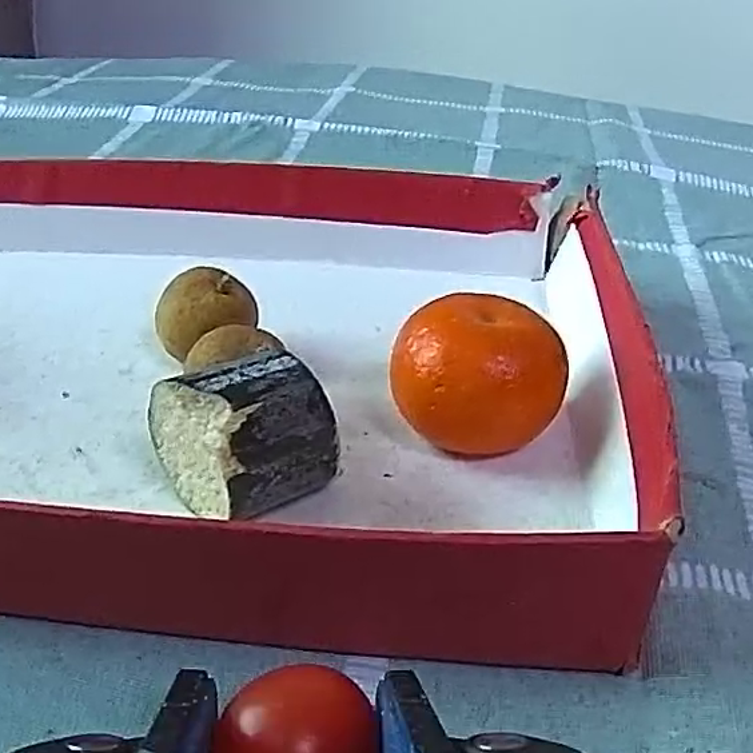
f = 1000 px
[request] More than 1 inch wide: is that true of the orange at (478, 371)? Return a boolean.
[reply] true
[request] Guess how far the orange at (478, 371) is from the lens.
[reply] 9 inches
